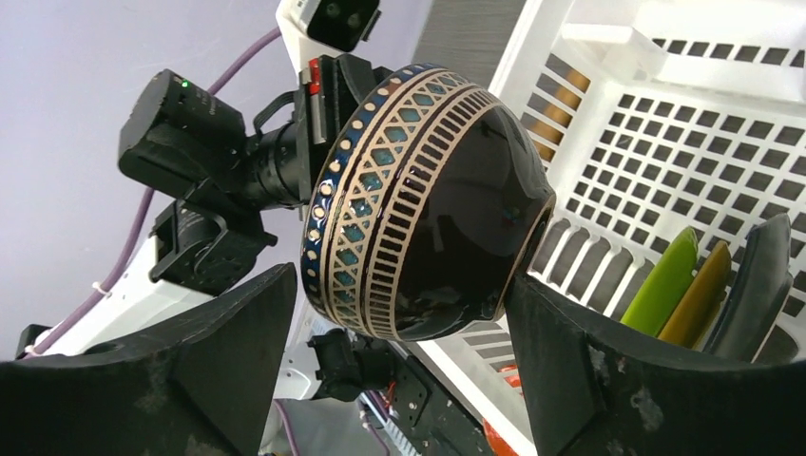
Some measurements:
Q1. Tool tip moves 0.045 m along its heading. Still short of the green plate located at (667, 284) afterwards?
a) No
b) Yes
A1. b)

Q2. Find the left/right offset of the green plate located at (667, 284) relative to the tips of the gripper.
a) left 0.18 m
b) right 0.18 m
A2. b)

